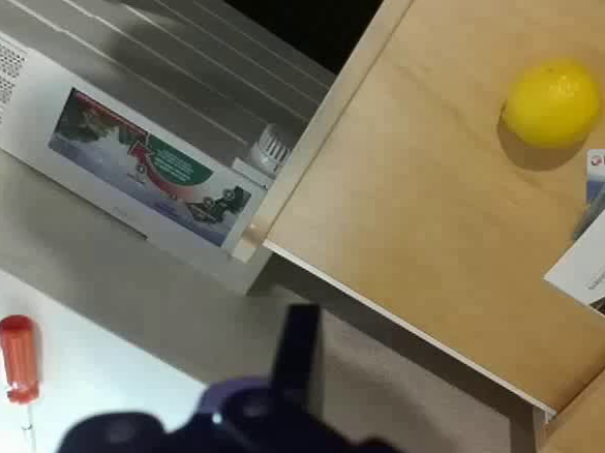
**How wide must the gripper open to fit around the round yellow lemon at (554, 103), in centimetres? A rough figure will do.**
7 centimetres.

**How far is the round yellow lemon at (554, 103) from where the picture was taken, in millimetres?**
570 millimetres.

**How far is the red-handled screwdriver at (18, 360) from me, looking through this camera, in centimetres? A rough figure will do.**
66 centimetres.

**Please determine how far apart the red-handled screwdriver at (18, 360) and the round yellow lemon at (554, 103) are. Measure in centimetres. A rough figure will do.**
50 centimetres.

